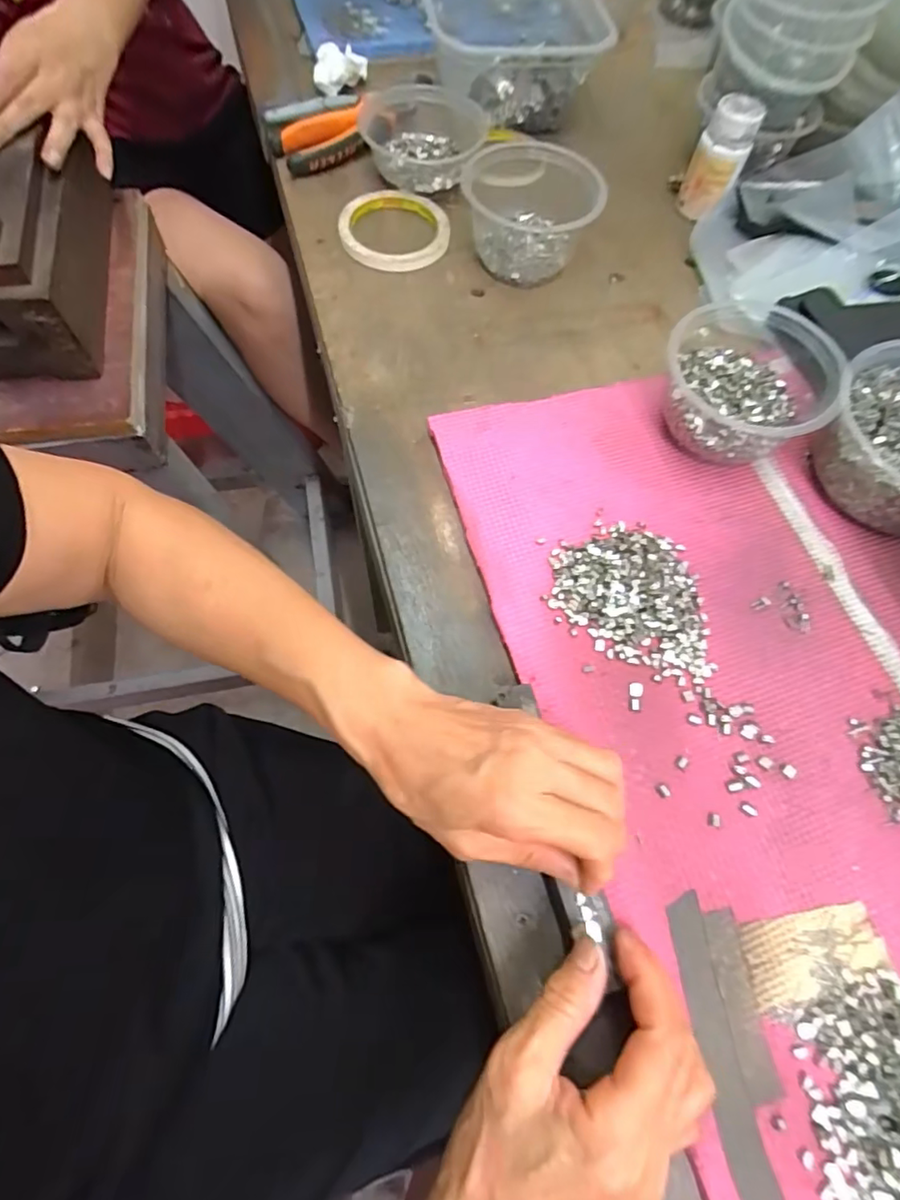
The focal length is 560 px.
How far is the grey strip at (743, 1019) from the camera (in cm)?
27.7
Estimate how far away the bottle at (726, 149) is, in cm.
50.8
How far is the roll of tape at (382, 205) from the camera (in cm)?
50.7
